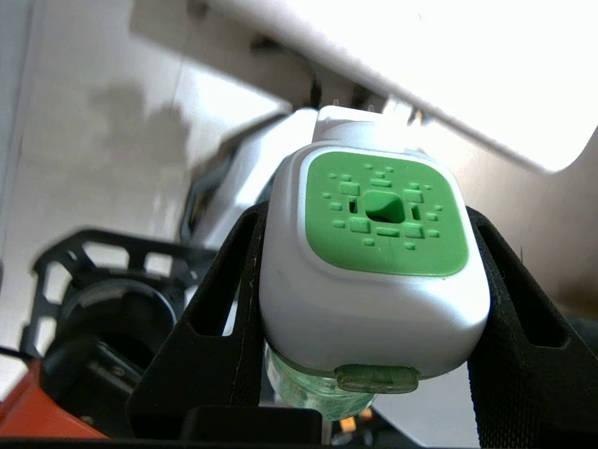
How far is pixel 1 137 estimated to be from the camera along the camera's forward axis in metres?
1.003

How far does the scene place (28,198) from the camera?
3.515ft

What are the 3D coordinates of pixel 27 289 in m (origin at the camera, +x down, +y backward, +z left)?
(0.181, -1.163, 0.749)

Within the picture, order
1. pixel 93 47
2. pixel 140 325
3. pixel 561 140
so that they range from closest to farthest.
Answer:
pixel 140 325 < pixel 561 140 < pixel 93 47

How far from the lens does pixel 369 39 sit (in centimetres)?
36.2

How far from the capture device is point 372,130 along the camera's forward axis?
0.119 m

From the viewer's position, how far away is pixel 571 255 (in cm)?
145.1

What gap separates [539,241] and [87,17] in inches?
60.08

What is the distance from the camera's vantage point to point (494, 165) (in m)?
1.289

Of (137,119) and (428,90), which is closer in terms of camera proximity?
(428,90)

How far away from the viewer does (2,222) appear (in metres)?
1.085

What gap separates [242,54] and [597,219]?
137.6 cm

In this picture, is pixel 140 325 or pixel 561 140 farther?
pixel 561 140

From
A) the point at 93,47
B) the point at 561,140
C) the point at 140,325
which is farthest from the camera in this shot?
the point at 93,47

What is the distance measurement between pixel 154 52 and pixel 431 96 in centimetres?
81.7

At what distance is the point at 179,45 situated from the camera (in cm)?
100.3

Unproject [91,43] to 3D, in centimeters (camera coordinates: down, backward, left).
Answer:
(-41.7, -96.4, 47.5)

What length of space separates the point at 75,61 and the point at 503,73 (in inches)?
37.45

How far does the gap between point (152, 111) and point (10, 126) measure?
1.051 feet

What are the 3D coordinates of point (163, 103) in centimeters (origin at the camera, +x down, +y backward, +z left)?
(-30.3, -104.2, 33.7)

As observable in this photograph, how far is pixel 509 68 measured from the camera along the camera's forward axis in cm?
40.2

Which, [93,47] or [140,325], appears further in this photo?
[93,47]

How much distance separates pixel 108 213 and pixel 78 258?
813 millimetres
